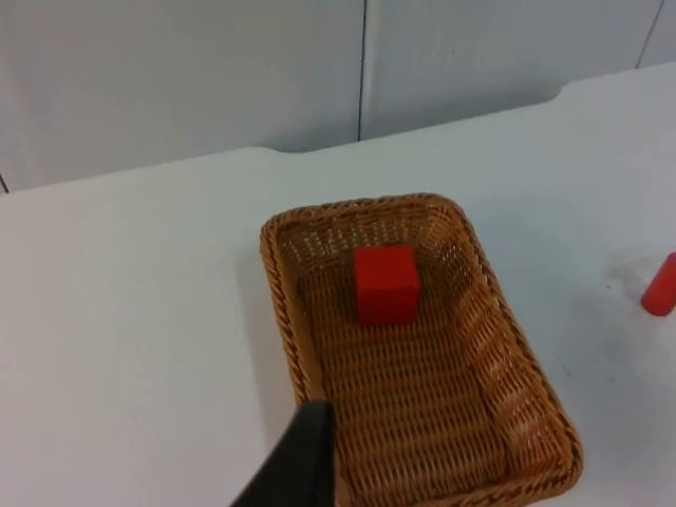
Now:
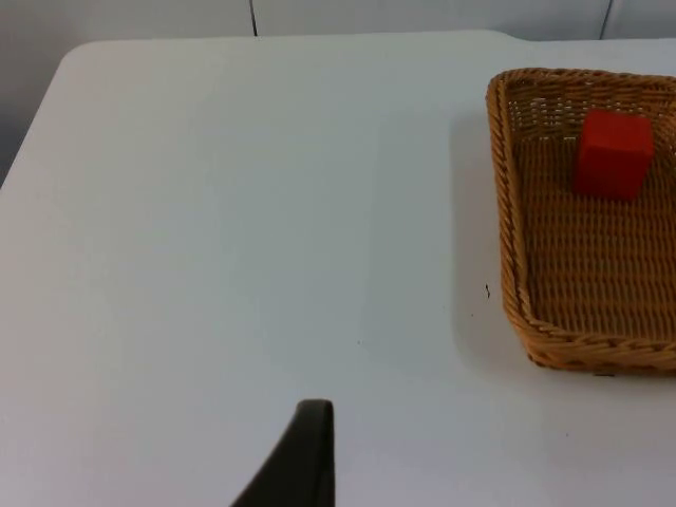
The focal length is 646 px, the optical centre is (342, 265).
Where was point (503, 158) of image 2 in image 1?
[286, 321]
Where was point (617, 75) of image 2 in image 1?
[376, 201]
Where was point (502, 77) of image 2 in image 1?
[271, 224]
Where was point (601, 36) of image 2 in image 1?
[360, 133]
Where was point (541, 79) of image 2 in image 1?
[309, 218]
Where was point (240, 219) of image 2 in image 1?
[22, 434]
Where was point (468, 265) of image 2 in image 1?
[276, 428]
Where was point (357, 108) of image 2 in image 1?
[134, 262]
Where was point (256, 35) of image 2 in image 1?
[7, 192]
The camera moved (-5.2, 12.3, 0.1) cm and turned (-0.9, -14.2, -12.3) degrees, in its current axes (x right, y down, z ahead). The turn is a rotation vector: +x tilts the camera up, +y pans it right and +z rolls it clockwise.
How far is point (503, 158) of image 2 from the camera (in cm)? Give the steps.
Match in image 1: (286, 321)
Lens distortion: small
Without the rotation = (286, 321) rotated by (0.9, 14.2, 12.3) degrees = (436, 315)
Shift in y = 315 - 158 = 157 px
Pixels from centre = 315 - 265 = 50 px
Depth = (focal length * move down - pixels from centre * move ahead) / shift = (646 * 12.3 - 50 * 0.1) / 157 = (7945.8 - 5) / 157 = 7940.8 / 157 = 50.6 cm
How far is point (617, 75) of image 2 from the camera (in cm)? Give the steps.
Match in image 1: (376, 201)
Lens distortion: small
Without the rotation = (376, 201) rotated by (0.9, 14.2, 12.3) degrees = (556, 214)
Shift in y = 214 - 75 = 139 px
Pixels from centre = 214 - 265 = -51 px
Depth = (focal length * move down - pixels from centre * move ahead) / shift = (646 * 12.3 - (-51) * 0.1) / 139 = (7945.8 - (-5.1)) / 139 = 7950.9 / 139 = 57.2 cm
